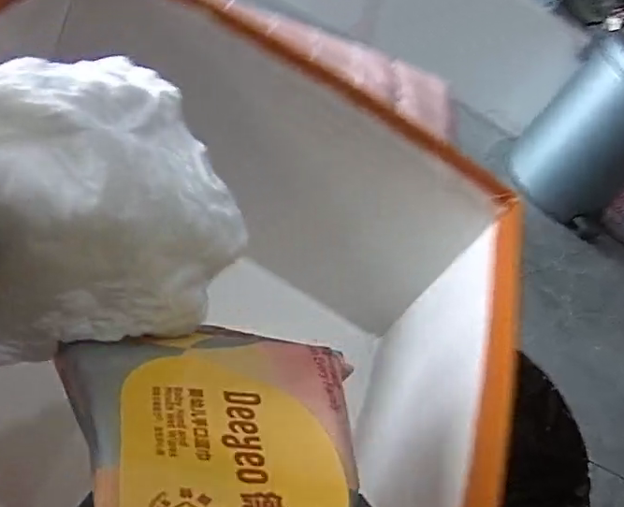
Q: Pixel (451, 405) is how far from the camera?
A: 23.4 cm
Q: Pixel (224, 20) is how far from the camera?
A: 27.3 cm
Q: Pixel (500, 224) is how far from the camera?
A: 28.8 cm
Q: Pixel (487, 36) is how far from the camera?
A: 147.4 cm
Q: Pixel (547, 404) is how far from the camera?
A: 69.2 cm
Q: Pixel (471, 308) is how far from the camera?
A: 26.6 cm
